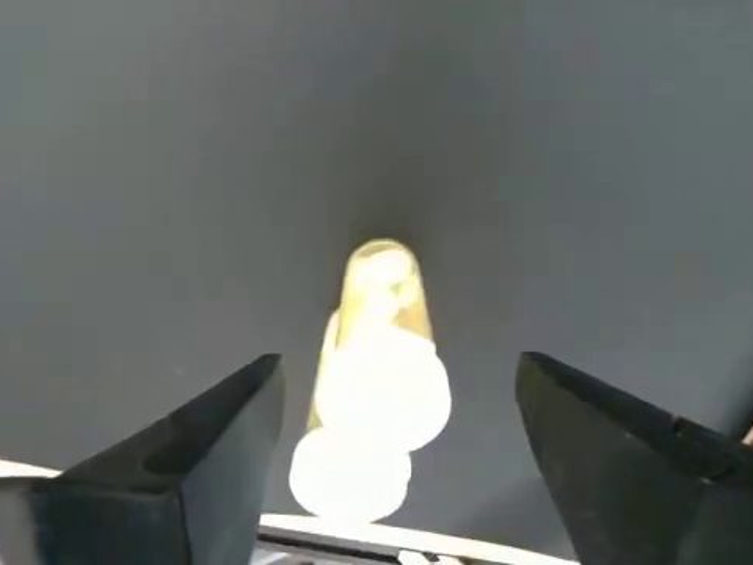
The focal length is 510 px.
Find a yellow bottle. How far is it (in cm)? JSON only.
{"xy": [377, 353], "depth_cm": 10.5}
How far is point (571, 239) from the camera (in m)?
0.145
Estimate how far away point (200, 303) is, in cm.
16.8
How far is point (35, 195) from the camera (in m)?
0.153
